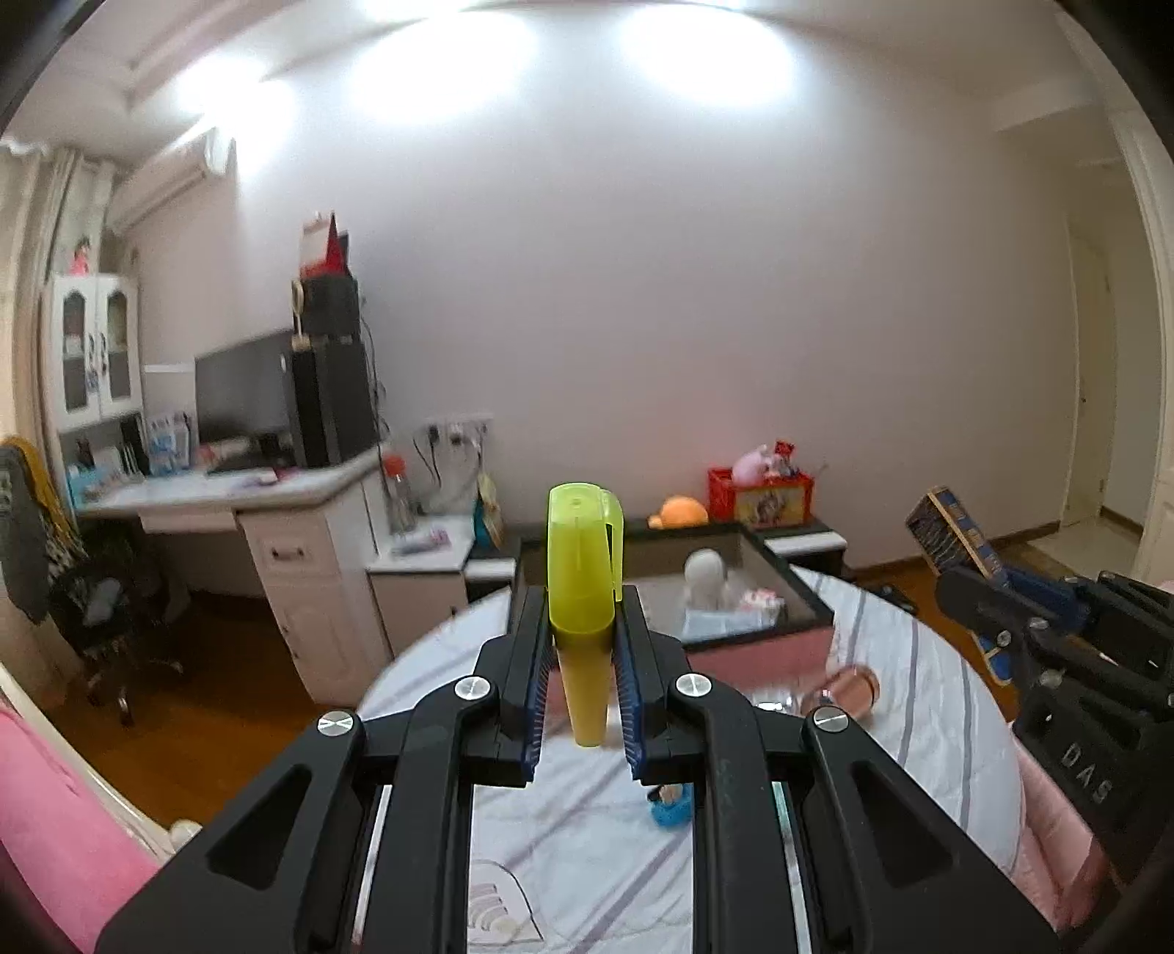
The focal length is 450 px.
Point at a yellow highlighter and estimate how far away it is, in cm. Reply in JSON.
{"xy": [582, 587], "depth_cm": 10.2}
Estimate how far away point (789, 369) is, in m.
1.457
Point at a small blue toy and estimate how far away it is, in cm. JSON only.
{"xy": [670, 803], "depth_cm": 21.6}
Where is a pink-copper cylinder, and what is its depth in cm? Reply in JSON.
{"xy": [851, 686], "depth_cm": 26.0}
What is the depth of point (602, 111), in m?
1.197
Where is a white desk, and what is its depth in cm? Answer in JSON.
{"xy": [308, 505], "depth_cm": 99.5}
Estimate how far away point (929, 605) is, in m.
1.388
